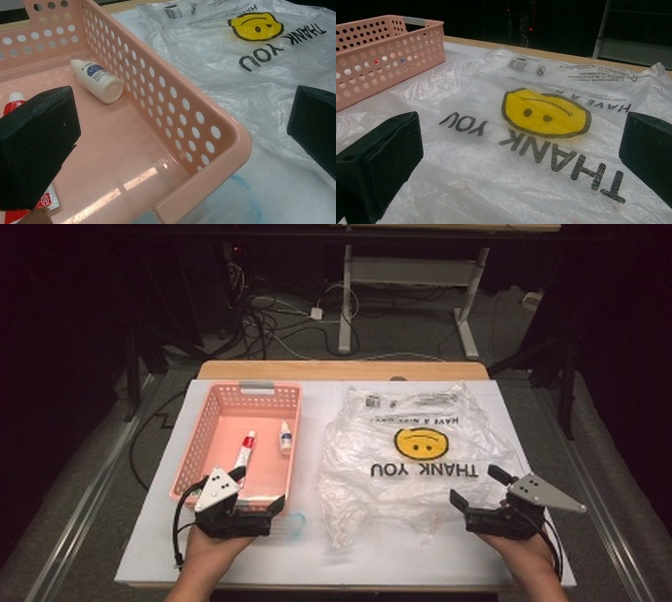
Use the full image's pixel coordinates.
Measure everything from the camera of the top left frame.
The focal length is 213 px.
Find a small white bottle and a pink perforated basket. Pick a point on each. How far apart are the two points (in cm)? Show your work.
Small white bottle: pixel (97, 80), depth ~ 22.3 cm
Pink perforated basket: pixel (195, 131), depth ~ 15.2 cm
Difference in the image plane ~ 10.6 cm
Depth difference = 22.3 - 15.2 = 7.1 cm
Total distance = sqrt(difference in the image plane**2 + depth difference**2) = sqrt(10.6**2 + 7.1**2) = 12.8 cm
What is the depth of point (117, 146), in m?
0.20
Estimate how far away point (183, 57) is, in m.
0.31
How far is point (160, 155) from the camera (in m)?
0.20
